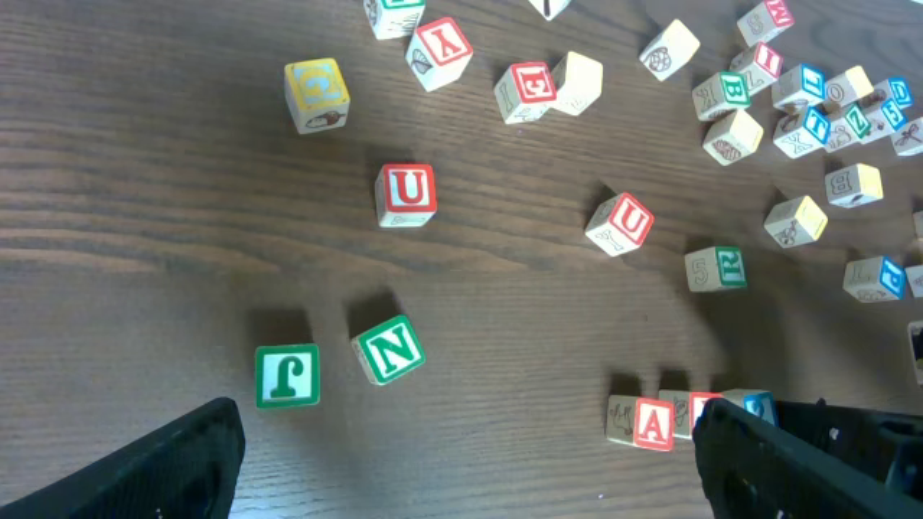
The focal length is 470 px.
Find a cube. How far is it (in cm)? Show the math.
Location: (315, 85)
Opposite edges: (310, 61), (324, 130)
Span in the image = sqrt((324 - 310)**2 + (130 - 61)**2) = 70 px
Real span ~ 4.0 cm
Distance = focal length * real span / span in the image = 470 * 4.0 / 70 = 26.9 cm
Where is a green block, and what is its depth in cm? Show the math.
Location: (390, 348)
Opposite edges: (363, 364), (417, 337)
Span in the image = sqrt((417 - 363)**2 + (364 - 337)**2) = 60 px
Real span ~ 3.2 cm
Distance = focal length * real span / span in the image = 470 * 3.2 / 60 = 25.1 cm
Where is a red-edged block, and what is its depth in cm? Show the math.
Location: (655, 411)
Opposite edges: (652, 448), (655, 399)
Span in the image = sqrt((655 - 652)**2 + (448 - 399)**2) = 49 px
Real span ~ 3.0 cm
Distance = focal length * real span / span in the image = 470 * 3.0 / 49 = 28.8 cm
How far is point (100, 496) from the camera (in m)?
0.063
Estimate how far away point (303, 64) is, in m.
0.270
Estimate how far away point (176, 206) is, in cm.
26.0
